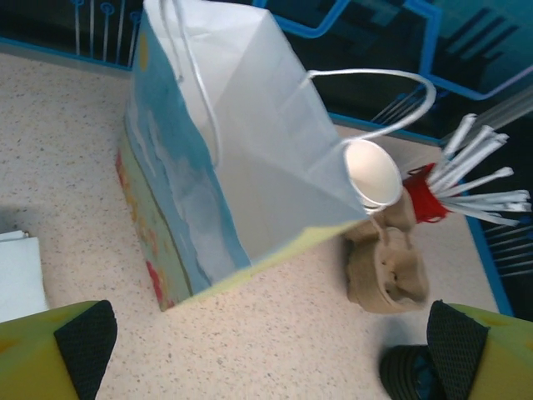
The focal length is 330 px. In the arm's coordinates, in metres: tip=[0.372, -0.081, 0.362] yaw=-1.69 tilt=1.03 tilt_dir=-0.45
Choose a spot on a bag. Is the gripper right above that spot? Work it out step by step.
Bag: at (236, 181)
Spot straight below the gripper: (128, 350)
Offset right in the image ≈ 0.080 m
Offset up in the image ≈ 0.195 m
Image right, in the arm's axes = (cos(yaw), sin(yaw)) = (cos(-1.69), sin(-1.69)) = (-0.119, -0.993)
Image up, in the arm's axes = (-sin(yaw), cos(yaw)) = (0.993, -0.119)
Move = offset right × image right + offset up × image up = 0.080 × (-0.119, -0.993) + 0.195 × (0.993, -0.119) = (0.184, -0.103) m
Goal = tip + move = (0.372, -0.081) + (0.184, -0.103) = (0.556, -0.184) m
Length of the move = √(0.184² + (-0.103)²) = 0.211 m
Lined up (within 0.02 m)? 0.211 ≥ 0.02, so no
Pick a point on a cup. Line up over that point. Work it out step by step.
Cup: at (372, 171)
Spot straight below the gripper: (128, 350)
Offset right in the image ≈ 0.243 m
Offset up in the image ≈ 0.217 m
Image right, in the arm's axes = (cos(yaw), sin(yaw)) = (cos(-1.69), sin(-1.69)) = (-0.119, -0.993)
Image up, in the arm's axes = (-sin(yaw), cos(yaw)) = (0.993, -0.119)
Move = offset right × image right + offset up × image up = 0.243 × (-0.119, -0.993) + 0.217 × (0.993, -0.119) = (0.187, -0.267) m
Goal = tip + move = (0.372, -0.081) + (0.187, -0.267) = (0.559, -0.348) m
Length of the move = √(0.187² + (-0.267)²) = 0.326 m
Already lined up (within 0.02 m)? 0.326 ≥ 0.02, so no
